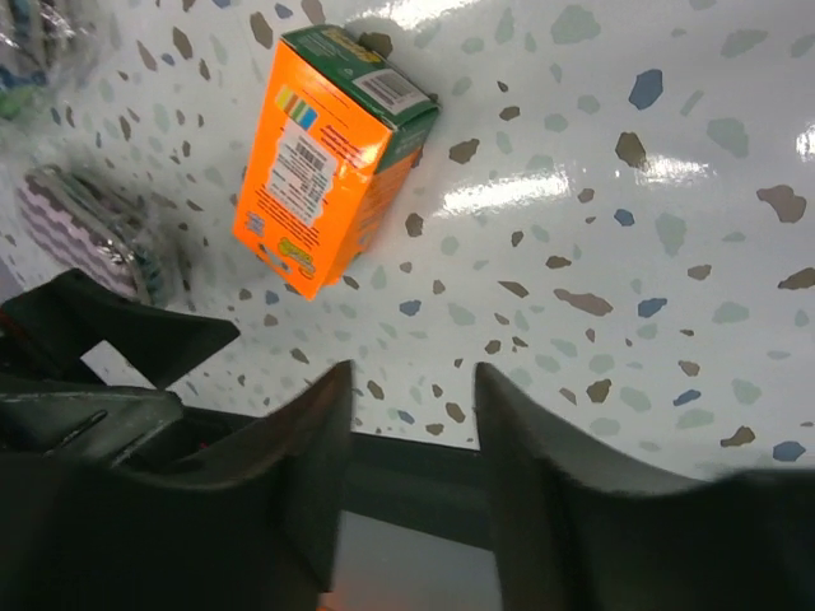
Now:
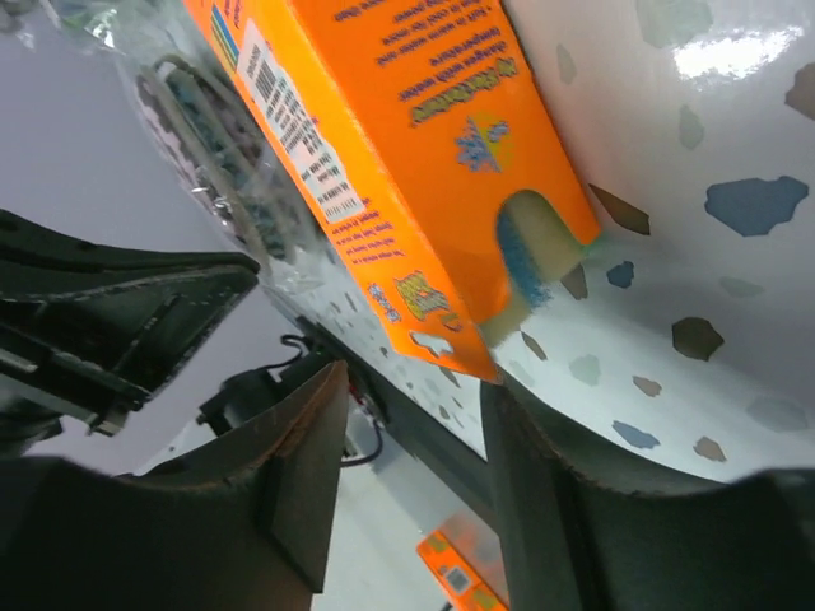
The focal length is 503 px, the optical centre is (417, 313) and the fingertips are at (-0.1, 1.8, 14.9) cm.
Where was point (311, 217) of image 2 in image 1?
[181, 267]
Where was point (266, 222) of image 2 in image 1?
[149, 267]
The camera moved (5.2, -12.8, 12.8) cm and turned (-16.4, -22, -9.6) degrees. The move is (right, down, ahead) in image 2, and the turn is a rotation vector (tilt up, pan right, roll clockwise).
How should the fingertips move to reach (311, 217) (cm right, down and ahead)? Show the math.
Same point in image 1: (181, 267)
Lens distortion: small
Corrected for the turn = (181, 267) rotated by (16.4, 22, 9.6) degrees = (403, 101)
Shift in y = 101 - 217 = -116 px
Pixels from centre = 101 - 313 = -212 px
Depth = (focal length × move down - pixels from centre × move ahead) / shift = (503 × (-12.8) - (-212) × 12.8) / (-116) = (-6438.4 - (-2713.6)) / (-116) = -3724.8 / (-116) = 32.1 cm
Right of the camera = (x - centre x) × depth / focal length = (311 - 417) × 32.1 / 503 = -6.8 cm
Down from the camera = (y - centre y) × depth / focal length = (217 - 313) × 32.1 / 503 = -6.1 cm
Offset = (right, down, depth) - fingertips = (-6.8, -6.1, 32.1) - (-0.1, 1.8, 14.9) = (-6.7, -7.9, 17.2) cm
Would closing now pinch that exact spot? no
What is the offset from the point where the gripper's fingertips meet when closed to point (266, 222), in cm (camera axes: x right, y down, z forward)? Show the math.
Same point in image 1: (149, 267)
Lens distortion: small
Corrected for the turn = (149, 267) rotated by (16.4, 22, 9.6) degrees = (375, 99)
Shift in y = 99 - 222 = -123 px
Pixels from centre = 99 - 313 = -214 px
Depth = (focal length × move down - pixels from centre × move ahead) / shift = (503 × (-12.8) - (-214) × 12.8) / (-123) = (-6438.4 - (-2739.2)) / (-123) = -3699.2 / (-123) = 30.1 cm
Right of the camera = (x - centre x) × depth / focal length = (266 - 417) × 30.1 / 503 = -9.0 cm
Down from the camera = (y - centre y) × depth / focal length = (222 - 313) × 30.1 / 503 = -5.4 cm
Offset = (right, down, depth) - fingertips = (-9.0, -5.4, 30.1) - (-0.1, 1.8, 14.9) = (-8.9, -7.2, 15.2) cm
Would closing now pinch that exact spot? no
